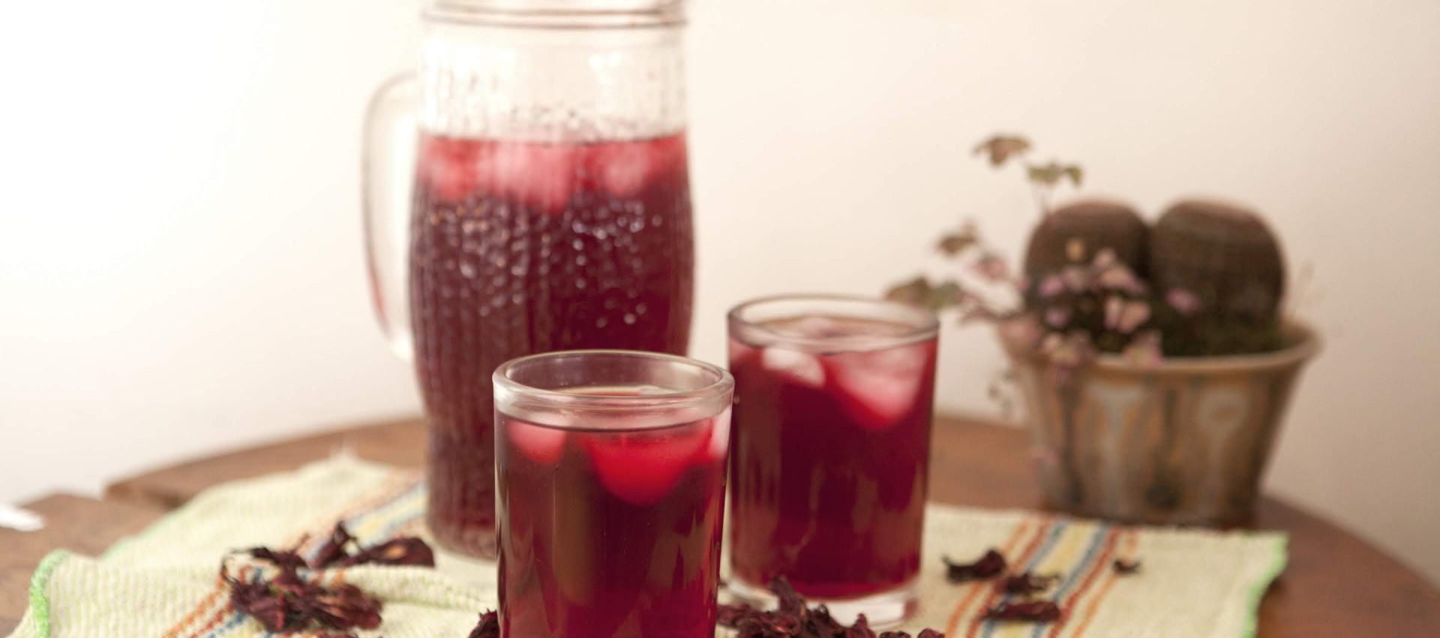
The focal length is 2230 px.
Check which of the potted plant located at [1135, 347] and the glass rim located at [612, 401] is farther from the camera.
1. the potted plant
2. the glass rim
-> 1
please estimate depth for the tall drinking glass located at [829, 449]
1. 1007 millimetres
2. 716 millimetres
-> 2
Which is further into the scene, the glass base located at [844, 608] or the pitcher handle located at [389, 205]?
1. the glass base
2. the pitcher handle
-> 2
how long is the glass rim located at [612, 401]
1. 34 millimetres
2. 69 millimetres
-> 2
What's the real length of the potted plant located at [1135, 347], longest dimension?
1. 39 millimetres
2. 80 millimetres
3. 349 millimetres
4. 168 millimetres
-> 4
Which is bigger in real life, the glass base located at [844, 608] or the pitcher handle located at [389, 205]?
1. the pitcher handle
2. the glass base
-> 1
